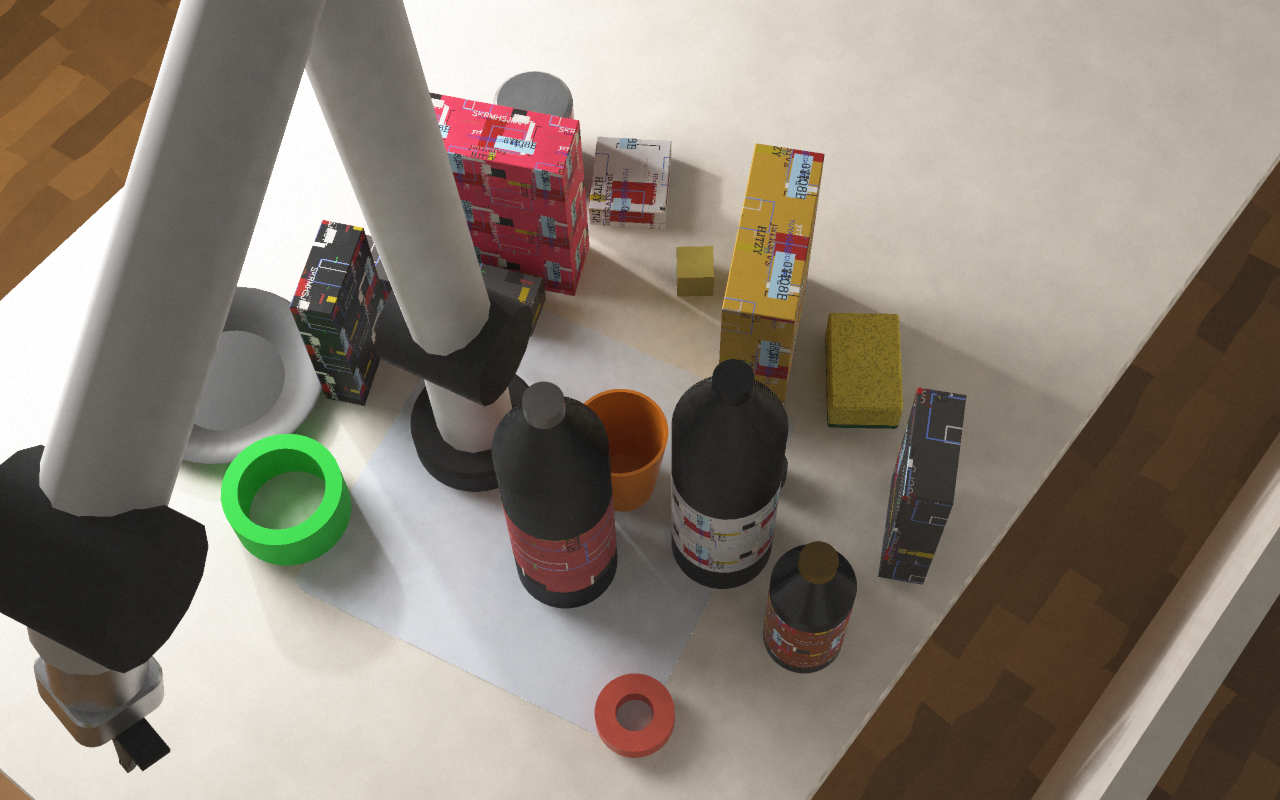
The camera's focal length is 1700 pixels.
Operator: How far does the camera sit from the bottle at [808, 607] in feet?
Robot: 4.3
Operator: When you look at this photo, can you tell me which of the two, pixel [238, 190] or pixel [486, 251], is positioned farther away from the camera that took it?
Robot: pixel [486, 251]
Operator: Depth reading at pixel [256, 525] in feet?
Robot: 4.7
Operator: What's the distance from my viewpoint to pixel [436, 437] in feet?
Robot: 4.9
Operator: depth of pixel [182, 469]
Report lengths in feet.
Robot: 5.0
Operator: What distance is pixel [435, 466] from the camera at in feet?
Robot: 4.9
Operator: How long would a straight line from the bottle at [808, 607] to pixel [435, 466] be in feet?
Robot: 1.2
